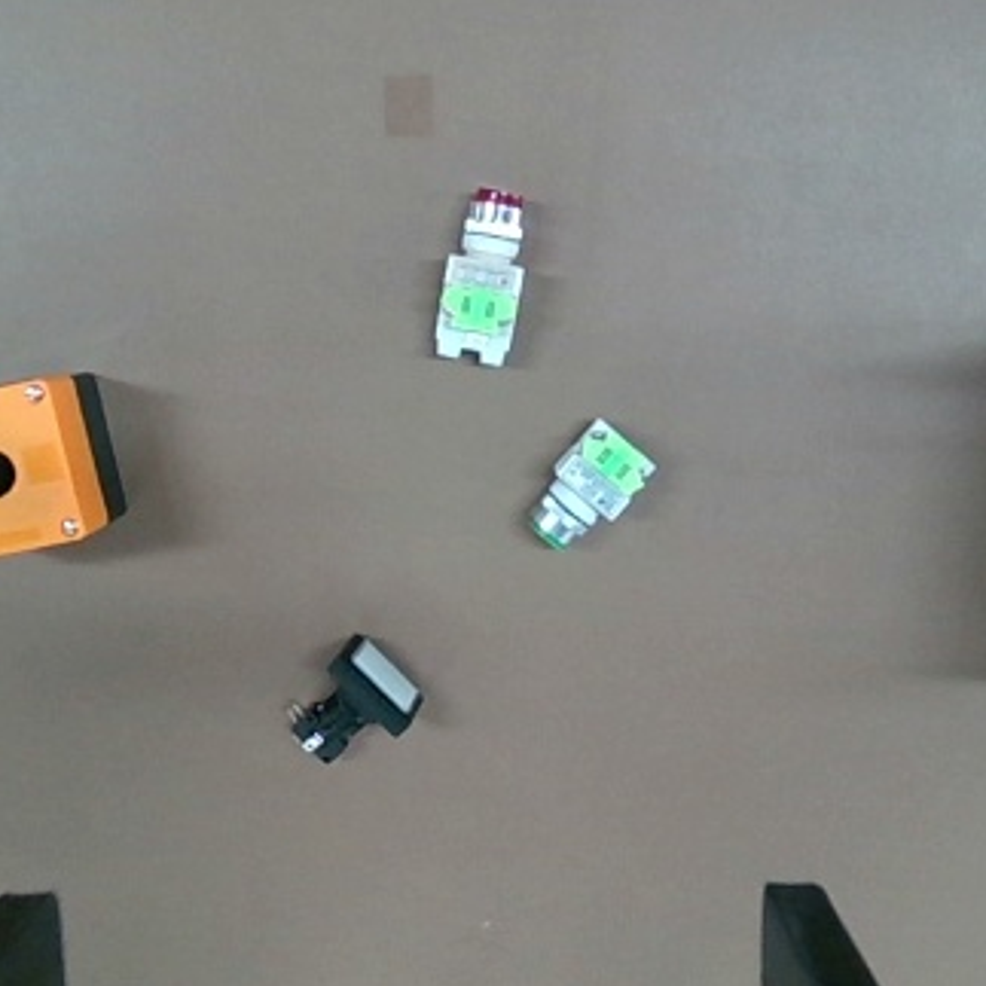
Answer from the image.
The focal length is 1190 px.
Question: My fingers vs the orange box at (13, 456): how far apart, left to right?
Answer: Should be 214 millimetres to the left.

Question: Quick check: fingertips to the orange box, along the approach axis, how far?
Answer: That'd be 389 millimetres.

Question: Up or down, and how much, to bring the fingers in line with the orange box in the wrist camera picture?
Answer: Just 34 millimetres up.

